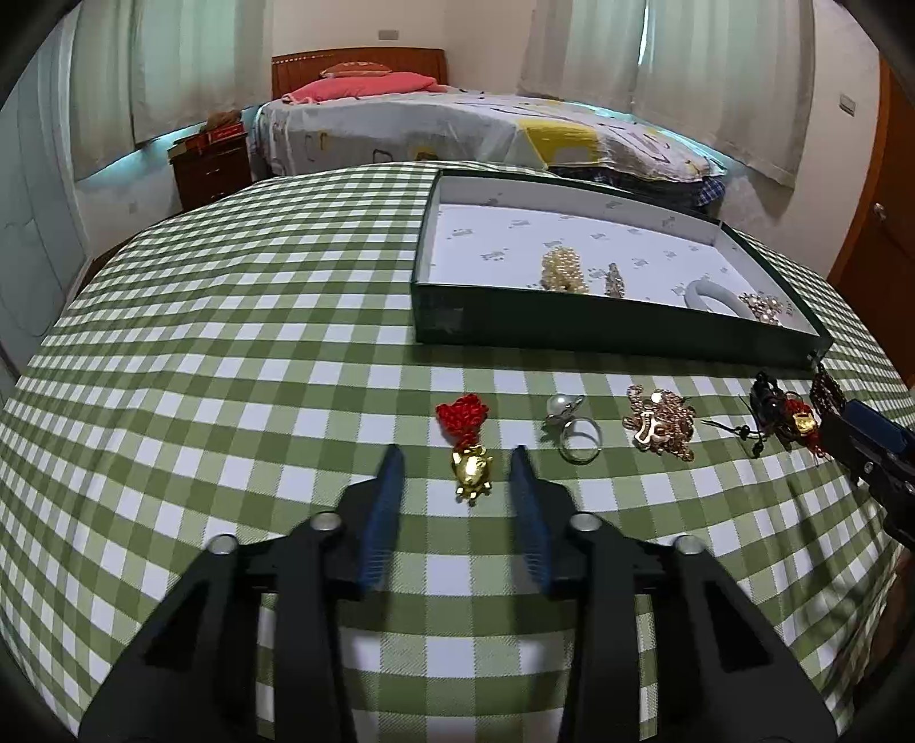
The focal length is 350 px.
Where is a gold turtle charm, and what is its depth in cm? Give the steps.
Location: (472, 463)
Edge pixels: (454, 474), (489, 474)
Apparent span = 489 - 454 = 35 px
Physical span ≈ 1.3 cm
Distance = focal length × physical span / apparent span = 350 × 1.3 / 35 = 13.0 cm
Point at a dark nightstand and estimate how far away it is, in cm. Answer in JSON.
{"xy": [211, 174], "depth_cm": 135.8}
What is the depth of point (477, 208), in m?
0.307
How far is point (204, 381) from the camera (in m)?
0.151
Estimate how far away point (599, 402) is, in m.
0.157
